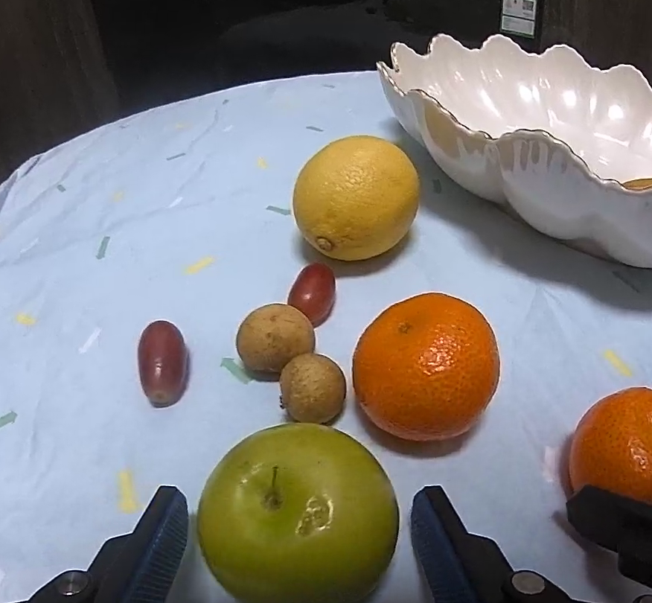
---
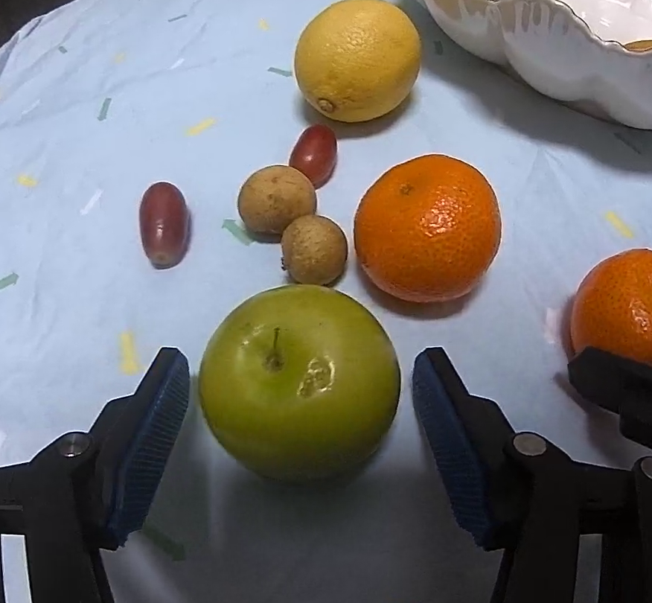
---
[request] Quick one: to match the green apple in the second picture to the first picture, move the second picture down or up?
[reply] Down
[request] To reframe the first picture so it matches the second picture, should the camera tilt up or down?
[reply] Down
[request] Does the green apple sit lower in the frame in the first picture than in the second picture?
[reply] Yes
